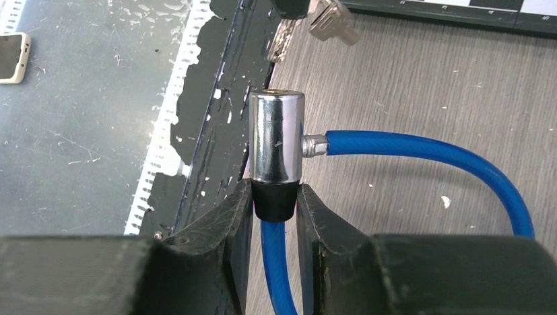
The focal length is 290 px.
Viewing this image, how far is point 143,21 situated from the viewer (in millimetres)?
386

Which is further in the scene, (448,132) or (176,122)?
(176,122)

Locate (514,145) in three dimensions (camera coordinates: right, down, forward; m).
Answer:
(0.195, -0.010, 0.236)

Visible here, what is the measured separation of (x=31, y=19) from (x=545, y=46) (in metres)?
0.67

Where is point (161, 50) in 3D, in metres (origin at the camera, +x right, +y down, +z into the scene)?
(-0.148, -0.136, 0.369)

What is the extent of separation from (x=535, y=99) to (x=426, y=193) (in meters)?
0.12

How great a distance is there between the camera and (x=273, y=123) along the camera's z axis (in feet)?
0.39

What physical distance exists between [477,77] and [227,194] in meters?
0.26

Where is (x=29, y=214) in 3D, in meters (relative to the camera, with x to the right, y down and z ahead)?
(-0.347, 0.079, 0.405)

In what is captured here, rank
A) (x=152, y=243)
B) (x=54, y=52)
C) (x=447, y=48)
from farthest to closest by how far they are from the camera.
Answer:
(x=54, y=52) > (x=447, y=48) > (x=152, y=243)

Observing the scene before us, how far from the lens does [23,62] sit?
0.45 m

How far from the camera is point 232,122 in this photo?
0.32 m

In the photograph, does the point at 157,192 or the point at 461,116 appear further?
the point at 157,192

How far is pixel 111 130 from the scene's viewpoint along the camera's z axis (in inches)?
14.86

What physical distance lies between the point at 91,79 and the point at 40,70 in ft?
0.37

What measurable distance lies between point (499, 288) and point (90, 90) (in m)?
0.48

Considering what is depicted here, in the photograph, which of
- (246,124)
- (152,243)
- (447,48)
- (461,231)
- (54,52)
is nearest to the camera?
(152,243)

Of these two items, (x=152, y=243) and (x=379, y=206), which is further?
(x=379, y=206)

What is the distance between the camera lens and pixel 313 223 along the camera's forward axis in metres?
0.09

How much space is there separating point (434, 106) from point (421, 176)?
6.5 cm

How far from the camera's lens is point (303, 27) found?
1.022 ft

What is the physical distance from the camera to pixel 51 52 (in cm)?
44.0

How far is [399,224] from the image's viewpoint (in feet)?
0.84
